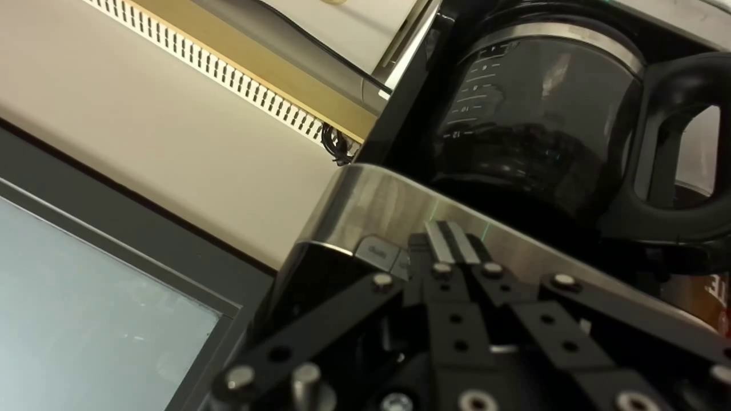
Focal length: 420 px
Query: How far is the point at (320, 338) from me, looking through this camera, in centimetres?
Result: About 9.7 centimetres
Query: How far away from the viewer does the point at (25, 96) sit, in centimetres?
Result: About 54.4 centimetres
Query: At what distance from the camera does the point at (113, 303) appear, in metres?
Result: About 0.543 metres
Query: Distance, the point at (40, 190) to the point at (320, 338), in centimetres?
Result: About 56.0 centimetres
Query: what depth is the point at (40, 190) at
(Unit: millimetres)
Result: About 504 millimetres
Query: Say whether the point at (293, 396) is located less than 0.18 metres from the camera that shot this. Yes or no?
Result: Yes
